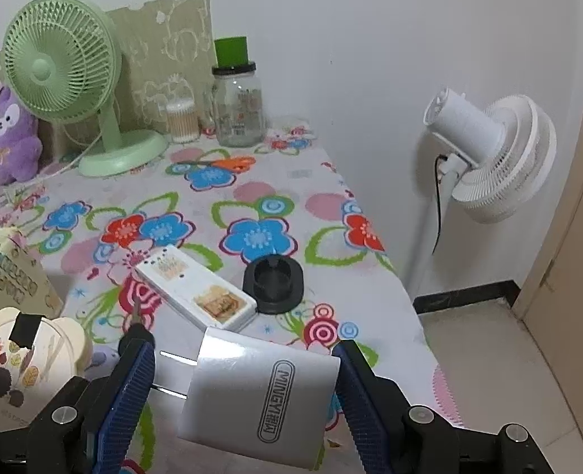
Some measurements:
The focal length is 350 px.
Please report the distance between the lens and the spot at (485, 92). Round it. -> 29 inches
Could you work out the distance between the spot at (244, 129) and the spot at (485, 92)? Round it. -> 25 inches
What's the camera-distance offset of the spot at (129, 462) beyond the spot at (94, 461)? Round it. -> 5 inches
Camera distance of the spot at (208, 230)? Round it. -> 15 inches
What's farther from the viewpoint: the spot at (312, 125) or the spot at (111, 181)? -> the spot at (312, 125)
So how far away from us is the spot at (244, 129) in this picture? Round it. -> 22 inches
